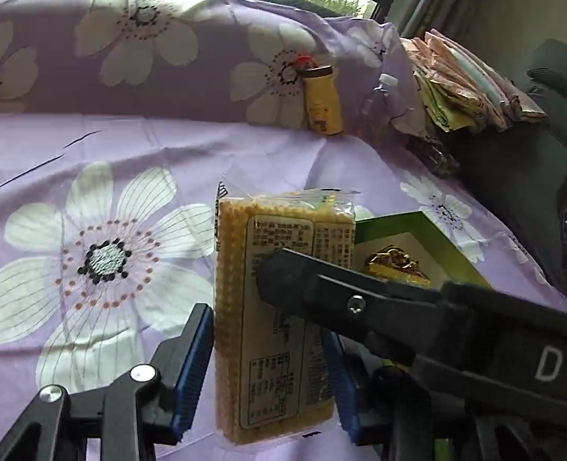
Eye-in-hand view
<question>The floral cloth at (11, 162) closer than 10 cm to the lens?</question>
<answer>No.</answer>
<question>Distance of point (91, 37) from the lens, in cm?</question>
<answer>38.2 cm.</answer>
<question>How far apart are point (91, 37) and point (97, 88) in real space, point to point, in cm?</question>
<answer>9.0 cm.</answer>
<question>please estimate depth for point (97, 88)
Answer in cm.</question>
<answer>42.4 cm.</answer>
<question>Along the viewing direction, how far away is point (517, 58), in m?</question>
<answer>0.919 m.</answer>
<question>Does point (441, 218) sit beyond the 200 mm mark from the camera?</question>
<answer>Yes.</answer>
